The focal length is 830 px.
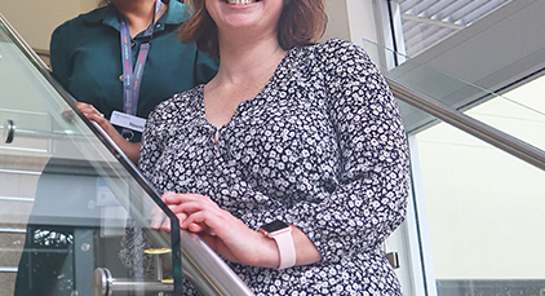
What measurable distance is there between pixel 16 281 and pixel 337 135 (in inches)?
25.5

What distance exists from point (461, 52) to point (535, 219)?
35.3 inches

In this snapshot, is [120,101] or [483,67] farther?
[483,67]

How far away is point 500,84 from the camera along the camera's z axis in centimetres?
290

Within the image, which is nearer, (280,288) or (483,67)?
(280,288)

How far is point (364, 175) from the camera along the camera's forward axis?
1.38 m

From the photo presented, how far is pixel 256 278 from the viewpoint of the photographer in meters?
1.34

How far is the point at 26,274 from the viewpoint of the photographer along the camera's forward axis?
4.82 ft

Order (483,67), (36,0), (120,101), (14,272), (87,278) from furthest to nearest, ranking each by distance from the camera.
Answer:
(36,0), (483,67), (120,101), (14,272), (87,278)

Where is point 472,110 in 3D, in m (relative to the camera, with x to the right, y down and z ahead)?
(0.57, -0.11, 2.38)

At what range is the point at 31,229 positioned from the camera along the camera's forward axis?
58.8 inches

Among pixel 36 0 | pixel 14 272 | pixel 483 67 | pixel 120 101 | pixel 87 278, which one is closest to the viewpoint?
pixel 87 278

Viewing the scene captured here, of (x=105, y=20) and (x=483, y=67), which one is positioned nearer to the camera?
(x=105, y=20)

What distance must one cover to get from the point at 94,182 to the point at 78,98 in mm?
936

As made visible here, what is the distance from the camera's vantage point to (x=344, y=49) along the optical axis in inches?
61.0

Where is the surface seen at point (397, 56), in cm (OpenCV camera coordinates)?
(39, -29, 259)

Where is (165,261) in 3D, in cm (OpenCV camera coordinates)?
(-15, 15, 113)

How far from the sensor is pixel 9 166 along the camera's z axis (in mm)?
1748

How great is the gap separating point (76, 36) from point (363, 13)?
4.79ft

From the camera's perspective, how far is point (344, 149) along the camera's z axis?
1442mm

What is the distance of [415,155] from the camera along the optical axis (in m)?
2.68

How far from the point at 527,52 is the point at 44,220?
1844 mm

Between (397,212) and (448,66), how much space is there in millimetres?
1764
